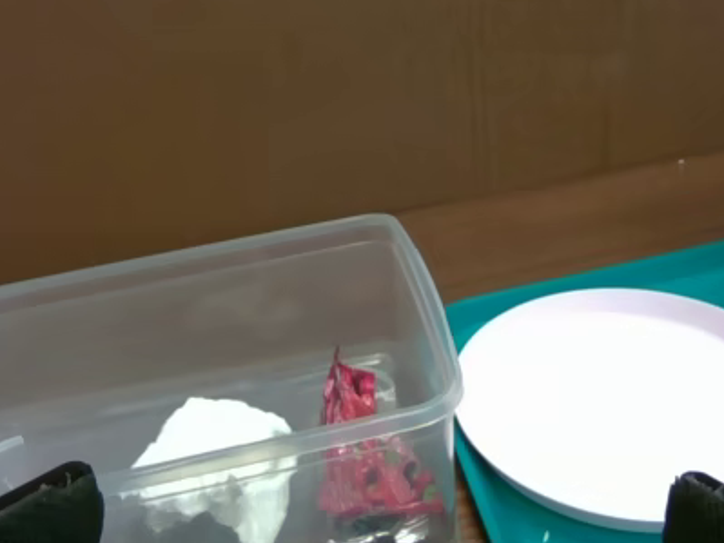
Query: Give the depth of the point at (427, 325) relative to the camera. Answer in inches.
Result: It's about 9.9 in away.
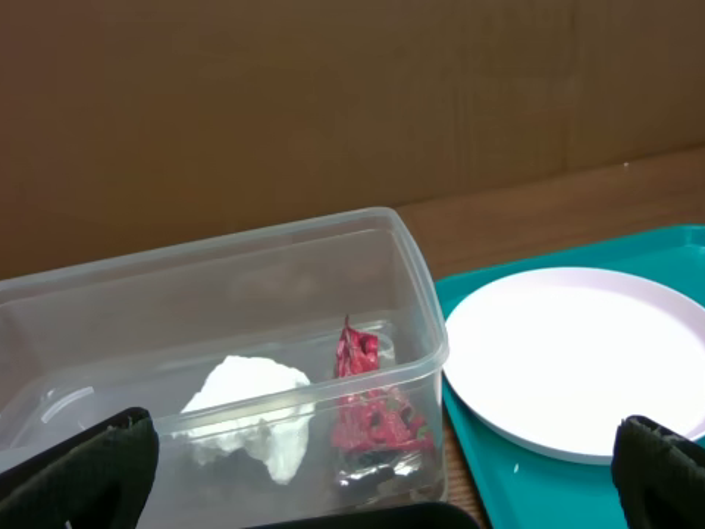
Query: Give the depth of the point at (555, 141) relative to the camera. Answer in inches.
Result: It's about 23.4 in away.
